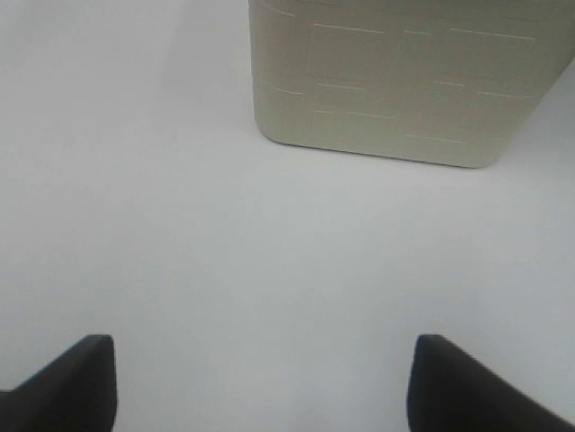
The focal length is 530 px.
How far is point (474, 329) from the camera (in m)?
0.35
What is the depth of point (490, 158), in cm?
41.0
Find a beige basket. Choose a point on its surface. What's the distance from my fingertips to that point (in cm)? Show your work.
Where the fingertips would meet: pixel (263, 372), depth: about 12.0 cm
Beige basket: pixel (416, 79), depth: about 34.4 cm
Ahead = object depth - fingertip depth = 34.4 - 12.0 = 22.4 cm
Right of the fingertips: about 9.9 cm
Down from the fingertips: about -13.2 cm
Distance = sqrt(ahead^2 + right^2 + down^2) = sqrt(22.4^2 + 9.9^2 + (-13.2)^2) = 27.8 cm
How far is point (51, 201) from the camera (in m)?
0.40
